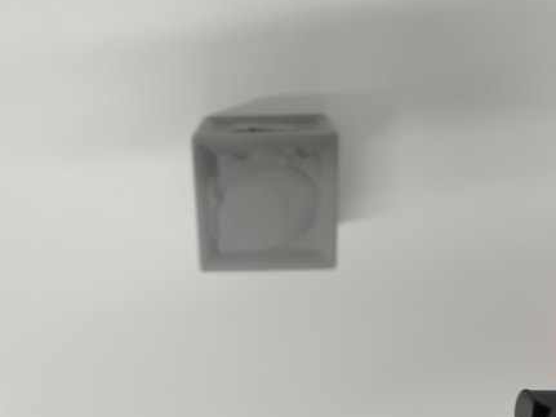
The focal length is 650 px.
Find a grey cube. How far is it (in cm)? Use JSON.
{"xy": [267, 167], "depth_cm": 24.5}
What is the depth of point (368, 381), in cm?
32.9
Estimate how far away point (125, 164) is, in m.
0.299
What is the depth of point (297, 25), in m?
0.280
